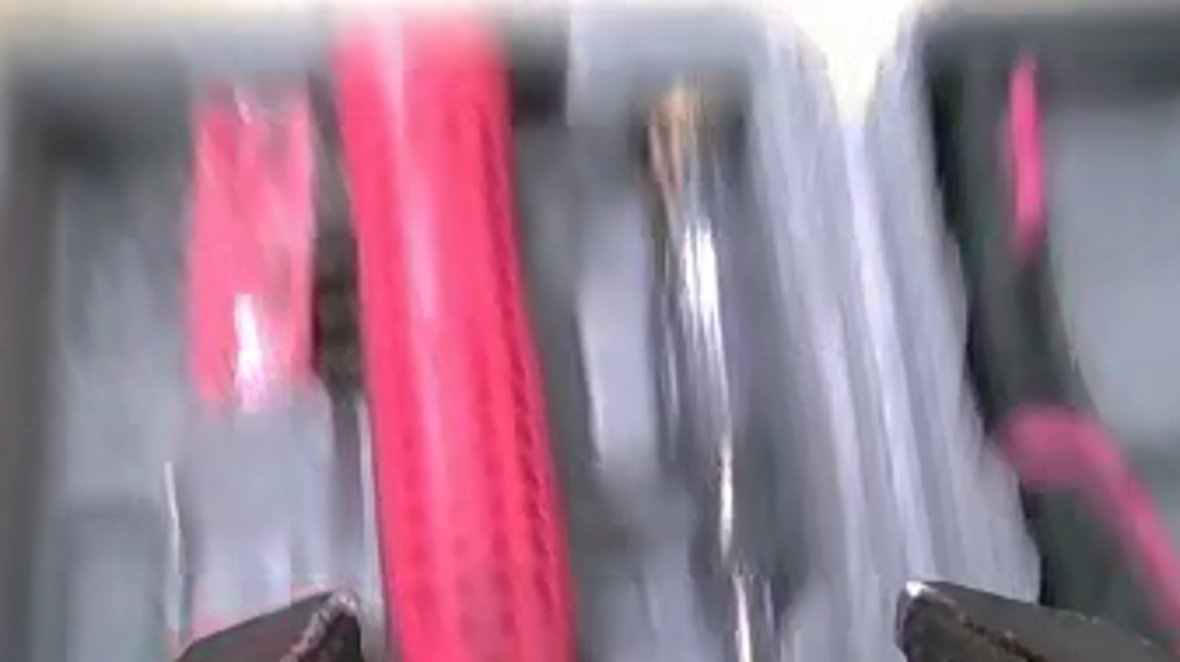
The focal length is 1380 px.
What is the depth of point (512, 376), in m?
0.172
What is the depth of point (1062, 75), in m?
0.186
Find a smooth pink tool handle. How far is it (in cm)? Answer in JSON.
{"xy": [456, 397], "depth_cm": 16.8}
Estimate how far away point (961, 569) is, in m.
0.160
